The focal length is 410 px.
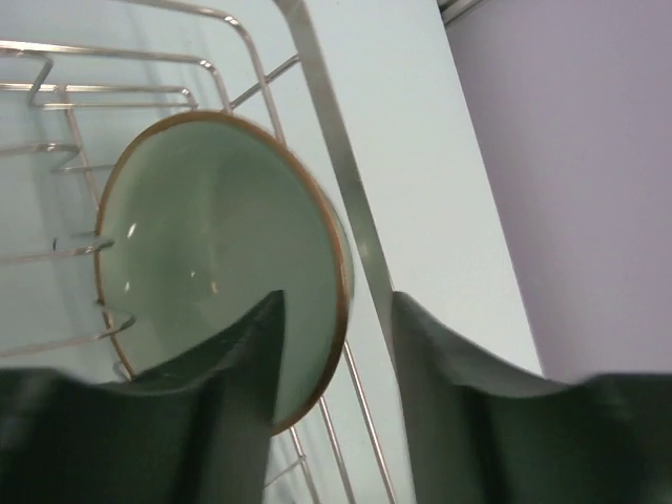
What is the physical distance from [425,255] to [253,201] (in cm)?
25.2

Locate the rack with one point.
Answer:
[315, 95]

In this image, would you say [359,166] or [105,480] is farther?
[359,166]

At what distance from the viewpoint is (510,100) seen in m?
0.508

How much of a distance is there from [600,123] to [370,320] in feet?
1.163

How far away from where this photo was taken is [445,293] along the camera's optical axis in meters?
0.388

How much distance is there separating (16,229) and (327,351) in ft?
0.519

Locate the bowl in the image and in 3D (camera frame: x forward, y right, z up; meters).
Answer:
[210,242], at (0.169, -0.054, 0.005)

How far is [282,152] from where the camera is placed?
13.5 centimetres

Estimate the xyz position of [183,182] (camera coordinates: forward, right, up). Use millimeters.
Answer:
(162, -63, 29)

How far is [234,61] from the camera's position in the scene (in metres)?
0.280

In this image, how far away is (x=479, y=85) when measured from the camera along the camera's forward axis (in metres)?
0.529

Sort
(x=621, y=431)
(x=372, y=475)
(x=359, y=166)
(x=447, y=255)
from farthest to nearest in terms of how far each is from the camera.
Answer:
(x=447, y=255), (x=359, y=166), (x=372, y=475), (x=621, y=431)

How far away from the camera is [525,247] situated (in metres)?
0.533

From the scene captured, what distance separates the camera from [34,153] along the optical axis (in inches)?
7.64

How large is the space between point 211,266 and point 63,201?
0.091 m

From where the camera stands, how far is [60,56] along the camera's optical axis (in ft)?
0.685

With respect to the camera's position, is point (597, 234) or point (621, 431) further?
point (597, 234)

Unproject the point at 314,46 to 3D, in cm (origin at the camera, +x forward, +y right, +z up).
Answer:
(17.7, -1.1, 9.0)
